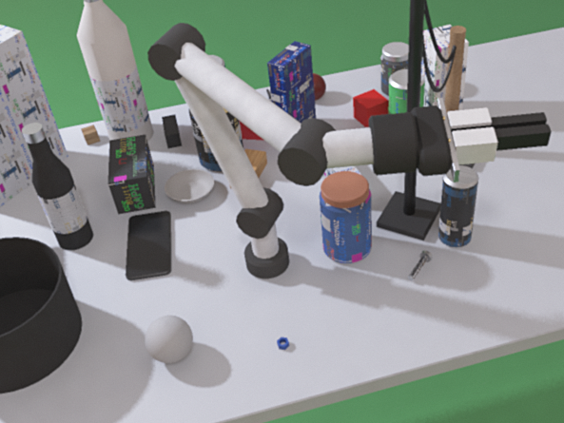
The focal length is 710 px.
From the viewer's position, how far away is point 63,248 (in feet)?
3.98

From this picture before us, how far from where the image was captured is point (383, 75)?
4.723 ft

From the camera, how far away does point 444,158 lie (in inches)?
29.39

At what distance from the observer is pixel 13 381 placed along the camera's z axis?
0.99 metres

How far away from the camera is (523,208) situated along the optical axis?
1183 millimetres

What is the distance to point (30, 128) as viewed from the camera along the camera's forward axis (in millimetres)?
1077

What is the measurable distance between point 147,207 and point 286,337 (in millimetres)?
396

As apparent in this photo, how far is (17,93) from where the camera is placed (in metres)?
1.26

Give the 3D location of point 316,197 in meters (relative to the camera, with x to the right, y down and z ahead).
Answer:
(0.061, -0.025, 1.254)

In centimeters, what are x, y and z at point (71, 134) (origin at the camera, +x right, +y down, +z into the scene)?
(-42.9, -15.8, 146.7)

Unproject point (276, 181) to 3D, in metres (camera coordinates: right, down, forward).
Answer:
(-0.010, -0.056, 1.297)

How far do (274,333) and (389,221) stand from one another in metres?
0.28

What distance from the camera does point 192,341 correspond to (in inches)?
39.71

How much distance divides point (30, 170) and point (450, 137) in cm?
87.0

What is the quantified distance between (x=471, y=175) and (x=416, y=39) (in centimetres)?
23.0

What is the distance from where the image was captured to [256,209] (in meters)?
1.03

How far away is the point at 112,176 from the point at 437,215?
0.56m
